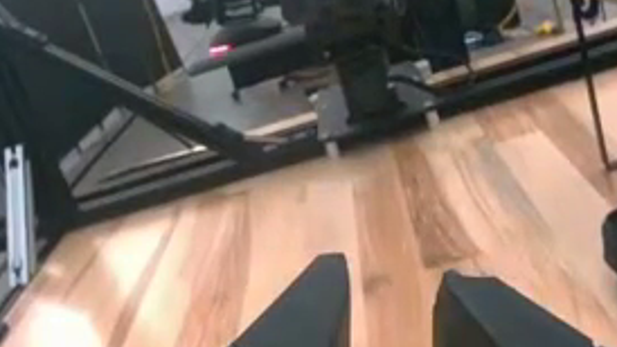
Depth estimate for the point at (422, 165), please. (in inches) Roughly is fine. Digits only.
26
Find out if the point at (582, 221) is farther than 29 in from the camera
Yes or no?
No
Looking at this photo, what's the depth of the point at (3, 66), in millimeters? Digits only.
746
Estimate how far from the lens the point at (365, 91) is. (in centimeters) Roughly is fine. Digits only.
75
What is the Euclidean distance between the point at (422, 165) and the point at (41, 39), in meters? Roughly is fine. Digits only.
0.41
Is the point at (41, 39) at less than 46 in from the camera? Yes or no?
Yes
